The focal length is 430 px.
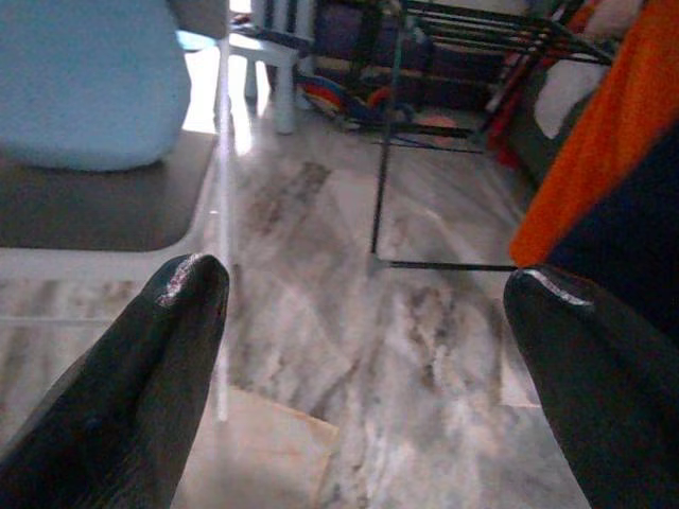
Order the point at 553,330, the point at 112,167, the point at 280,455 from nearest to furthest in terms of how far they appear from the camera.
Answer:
the point at 553,330 → the point at 112,167 → the point at 280,455

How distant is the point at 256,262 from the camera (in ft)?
3.456

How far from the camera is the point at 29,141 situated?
0.549m

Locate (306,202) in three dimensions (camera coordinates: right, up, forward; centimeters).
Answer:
(-10.9, 15.1, 126.6)

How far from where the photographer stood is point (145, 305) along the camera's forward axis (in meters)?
0.073

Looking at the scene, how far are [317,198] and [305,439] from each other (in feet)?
2.364

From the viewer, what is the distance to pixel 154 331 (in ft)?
0.221

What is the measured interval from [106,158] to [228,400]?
0.461 metres

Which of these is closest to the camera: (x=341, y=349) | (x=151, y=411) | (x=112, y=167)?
(x=151, y=411)

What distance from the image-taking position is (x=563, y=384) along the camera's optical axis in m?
0.080

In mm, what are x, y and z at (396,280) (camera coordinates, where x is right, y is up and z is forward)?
(132, -67, 1083)

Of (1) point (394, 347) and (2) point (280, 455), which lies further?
(1) point (394, 347)

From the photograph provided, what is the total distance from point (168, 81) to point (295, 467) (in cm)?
62.5

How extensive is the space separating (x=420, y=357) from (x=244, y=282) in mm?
429

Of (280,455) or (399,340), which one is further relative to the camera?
(399,340)

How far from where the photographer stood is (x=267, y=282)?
1.011m

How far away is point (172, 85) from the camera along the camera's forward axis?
57.5cm

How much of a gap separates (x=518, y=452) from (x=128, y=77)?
0.875 m

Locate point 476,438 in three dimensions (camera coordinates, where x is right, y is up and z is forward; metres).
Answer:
(0.249, -0.345, 0.806)

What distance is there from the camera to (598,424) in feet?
0.232

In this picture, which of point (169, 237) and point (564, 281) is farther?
point (169, 237)

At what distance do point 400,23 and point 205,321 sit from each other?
95.9cm

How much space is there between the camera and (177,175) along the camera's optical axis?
610 mm
